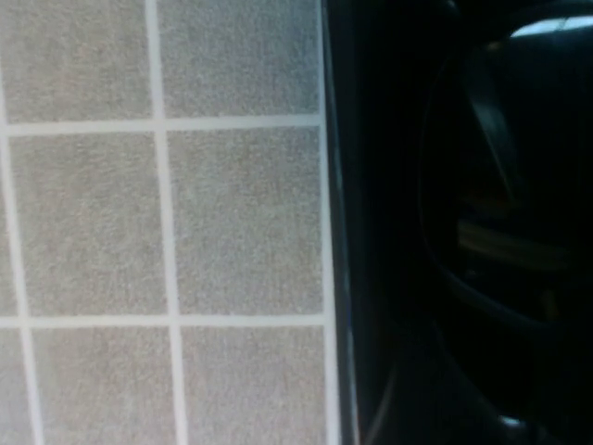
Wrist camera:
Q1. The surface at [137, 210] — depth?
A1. approximately 144 millimeters

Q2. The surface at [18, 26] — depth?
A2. approximately 135 millimeters

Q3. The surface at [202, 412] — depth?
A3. approximately 154 millimeters

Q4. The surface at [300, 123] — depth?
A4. approximately 136 millimeters

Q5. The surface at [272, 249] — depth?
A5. approximately 143 millimeters

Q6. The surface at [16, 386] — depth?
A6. approximately 157 millimeters

